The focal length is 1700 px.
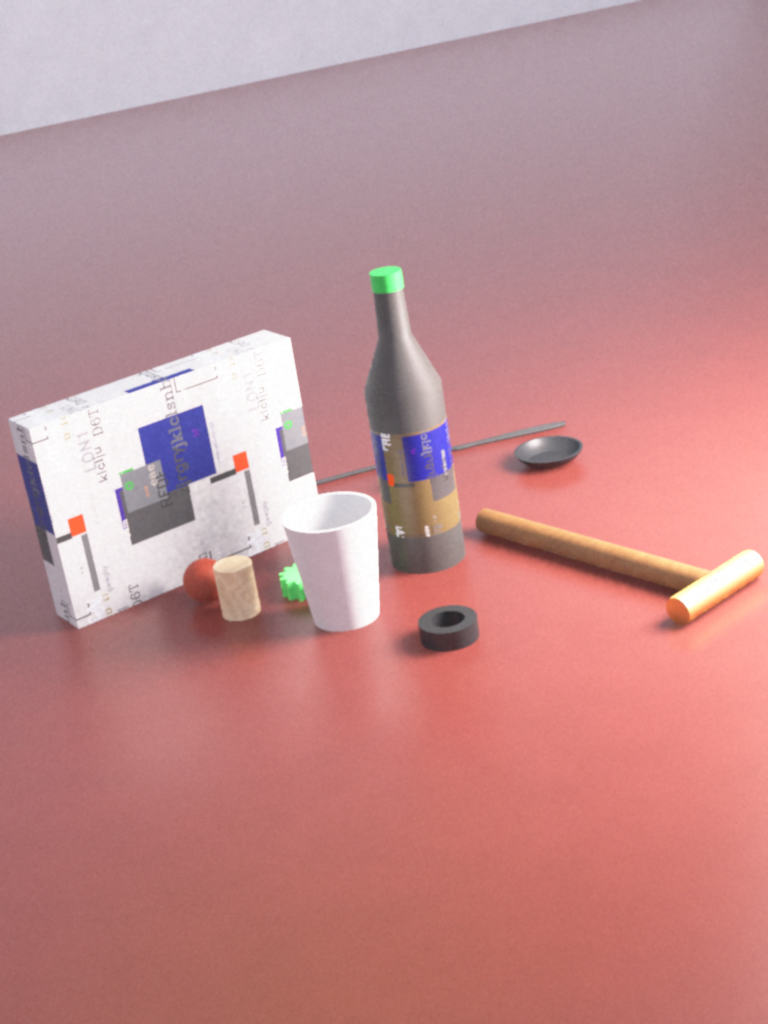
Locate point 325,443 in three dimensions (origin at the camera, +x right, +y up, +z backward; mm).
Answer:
(-71, 83, -2058)

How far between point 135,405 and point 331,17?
3.311m

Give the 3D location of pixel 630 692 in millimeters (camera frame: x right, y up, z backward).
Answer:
(206, -151, -1420)

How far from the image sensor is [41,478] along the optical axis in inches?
63.85

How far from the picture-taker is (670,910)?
1.151m

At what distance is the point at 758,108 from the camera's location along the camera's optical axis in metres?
3.427

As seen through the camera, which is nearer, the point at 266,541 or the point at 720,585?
the point at 720,585

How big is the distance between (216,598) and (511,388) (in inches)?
23.88

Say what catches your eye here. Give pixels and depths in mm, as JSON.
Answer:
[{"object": "cup", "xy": [336, 557], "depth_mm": 1557}, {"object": "cylinder", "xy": [236, 588], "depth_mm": 1636}]

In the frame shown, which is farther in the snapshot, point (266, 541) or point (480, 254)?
point (480, 254)

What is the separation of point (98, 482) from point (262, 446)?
18.8cm

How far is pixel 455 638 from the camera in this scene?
1527 mm

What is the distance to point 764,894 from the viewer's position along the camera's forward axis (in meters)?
1.152

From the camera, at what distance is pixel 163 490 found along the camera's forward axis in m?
1.704

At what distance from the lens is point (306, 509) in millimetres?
1619

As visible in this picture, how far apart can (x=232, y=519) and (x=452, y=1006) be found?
762 millimetres

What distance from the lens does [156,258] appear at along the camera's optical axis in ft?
9.928

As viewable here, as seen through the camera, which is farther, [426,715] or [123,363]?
[123,363]
